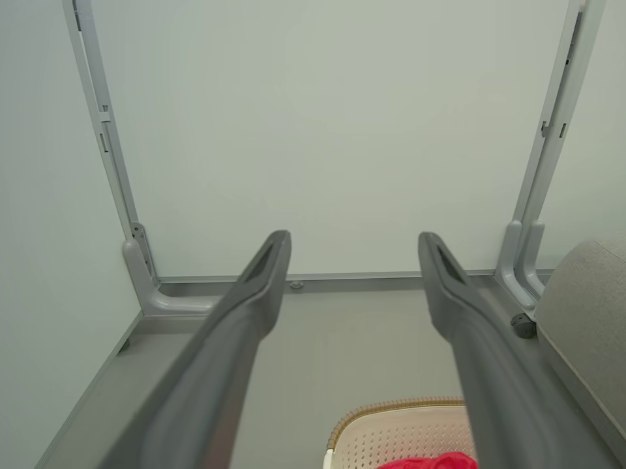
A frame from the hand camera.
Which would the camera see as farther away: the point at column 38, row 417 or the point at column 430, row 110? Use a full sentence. Between the point at column 38, row 417 and the point at column 430, row 110, the more distant from the lens is the point at column 430, row 110.
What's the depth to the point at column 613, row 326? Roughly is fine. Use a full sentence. From the lens, the point at column 613, row 326 is about 443 mm away.
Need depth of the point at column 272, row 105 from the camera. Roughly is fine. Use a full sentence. The depth of the point at column 272, row 105 is 660 mm.
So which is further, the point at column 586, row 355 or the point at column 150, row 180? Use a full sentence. Measured from the camera, the farther of the point at column 586, row 355 and the point at column 150, row 180 is the point at column 150, row 180.
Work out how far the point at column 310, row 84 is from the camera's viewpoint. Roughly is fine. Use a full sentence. The distance from the camera to the point at column 310, row 84 is 643 mm.
